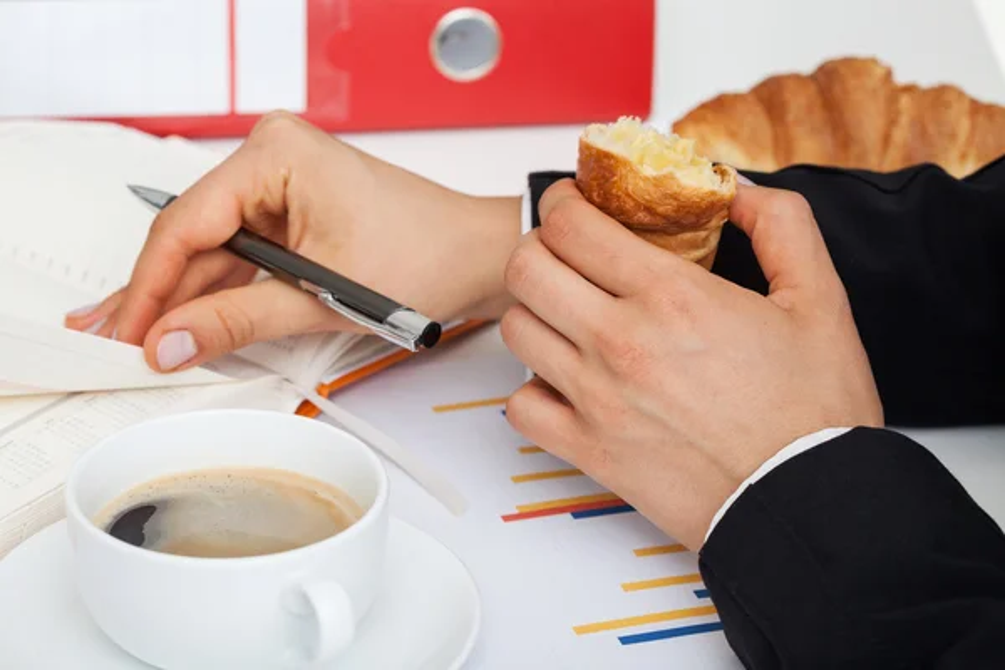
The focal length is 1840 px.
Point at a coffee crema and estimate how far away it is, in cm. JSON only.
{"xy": [228, 511], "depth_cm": 54.4}
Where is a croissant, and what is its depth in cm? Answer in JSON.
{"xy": [657, 186], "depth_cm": 60.8}
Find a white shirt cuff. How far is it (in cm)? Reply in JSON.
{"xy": [774, 464], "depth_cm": 56.7}
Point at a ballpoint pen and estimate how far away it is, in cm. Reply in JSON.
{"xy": [324, 285], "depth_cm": 66.7}
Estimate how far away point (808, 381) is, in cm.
58.6
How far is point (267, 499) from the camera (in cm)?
55.3
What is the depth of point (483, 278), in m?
0.734
